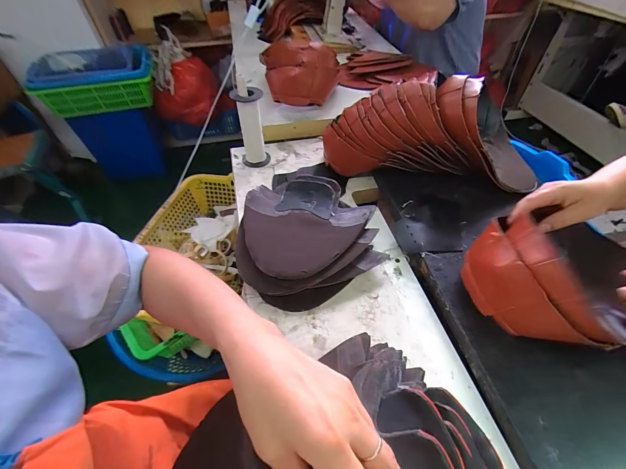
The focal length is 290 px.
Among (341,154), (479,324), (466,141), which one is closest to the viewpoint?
(479,324)

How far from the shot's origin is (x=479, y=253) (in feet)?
1.241

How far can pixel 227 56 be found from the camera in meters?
1.612

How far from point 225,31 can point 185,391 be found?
5.668 feet

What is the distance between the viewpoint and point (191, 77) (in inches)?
60.79

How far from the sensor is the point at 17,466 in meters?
0.175

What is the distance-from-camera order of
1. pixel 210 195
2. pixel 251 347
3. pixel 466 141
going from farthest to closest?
1. pixel 210 195
2. pixel 466 141
3. pixel 251 347

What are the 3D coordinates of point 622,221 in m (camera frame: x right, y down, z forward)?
(1.290, -0.056, 1.215)

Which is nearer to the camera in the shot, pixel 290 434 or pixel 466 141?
pixel 290 434

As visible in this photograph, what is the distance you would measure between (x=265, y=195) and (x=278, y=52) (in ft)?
1.415

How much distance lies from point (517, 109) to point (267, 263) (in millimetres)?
2582

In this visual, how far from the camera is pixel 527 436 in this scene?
30.1 centimetres

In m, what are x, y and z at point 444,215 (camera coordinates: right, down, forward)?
(0.227, -0.033, 0.504)

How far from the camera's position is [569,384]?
32.8 centimetres

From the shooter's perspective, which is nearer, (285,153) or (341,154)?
(341,154)

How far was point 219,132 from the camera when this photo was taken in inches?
74.08

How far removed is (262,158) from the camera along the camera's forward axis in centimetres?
62.5

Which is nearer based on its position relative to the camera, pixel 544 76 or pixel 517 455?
pixel 517 455

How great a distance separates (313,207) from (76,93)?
1509mm

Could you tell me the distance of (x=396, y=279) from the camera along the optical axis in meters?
0.443

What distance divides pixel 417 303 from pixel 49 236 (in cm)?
42.7

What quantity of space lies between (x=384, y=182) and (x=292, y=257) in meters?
0.294

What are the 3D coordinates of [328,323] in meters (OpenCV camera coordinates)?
(0.021, 0.122, 0.398)
